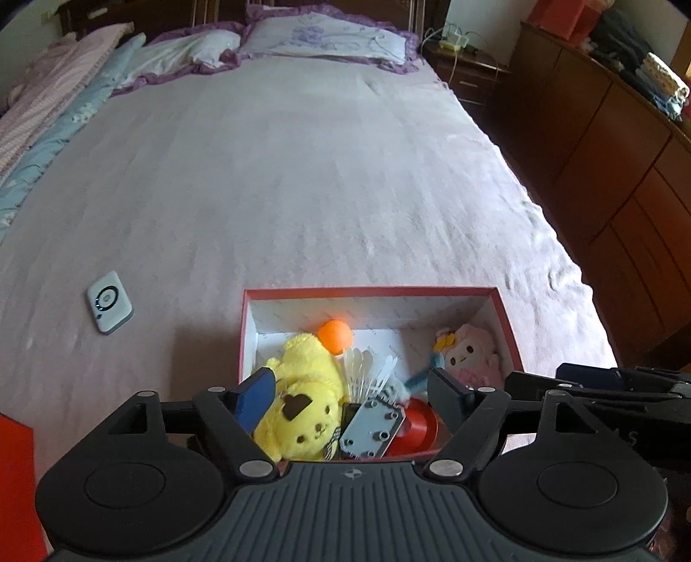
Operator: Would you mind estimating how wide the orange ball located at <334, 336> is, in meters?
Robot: Just about 0.037 m.
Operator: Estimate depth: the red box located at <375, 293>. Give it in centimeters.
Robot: Looks like 33.6 cm.
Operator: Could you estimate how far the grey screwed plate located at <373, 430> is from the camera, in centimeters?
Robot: Estimated at 30.1 cm.
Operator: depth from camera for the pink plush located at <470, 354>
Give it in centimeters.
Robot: About 34.5 cm from the camera.
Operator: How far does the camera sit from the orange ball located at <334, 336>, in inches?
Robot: Roughly 14.1 in.
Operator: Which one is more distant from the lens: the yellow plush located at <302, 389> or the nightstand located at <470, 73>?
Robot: Probably the nightstand.
